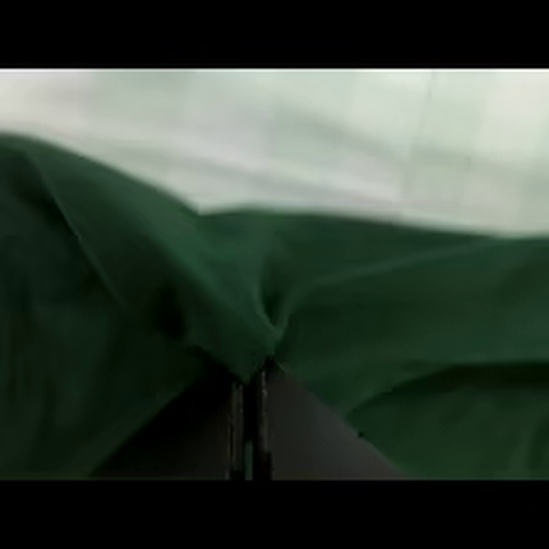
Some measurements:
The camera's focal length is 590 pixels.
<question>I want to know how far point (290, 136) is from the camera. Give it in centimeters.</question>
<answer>27.3cm</answer>
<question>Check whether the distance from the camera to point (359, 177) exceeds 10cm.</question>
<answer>yes</answer>
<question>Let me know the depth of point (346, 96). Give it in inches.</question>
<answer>11.0in</answer>
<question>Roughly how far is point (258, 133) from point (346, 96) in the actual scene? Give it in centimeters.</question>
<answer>4.8cm</answer>
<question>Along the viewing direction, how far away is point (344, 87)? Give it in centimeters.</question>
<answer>27.8cm</answer>
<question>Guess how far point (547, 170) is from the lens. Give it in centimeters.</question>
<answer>32.7cm</answer>
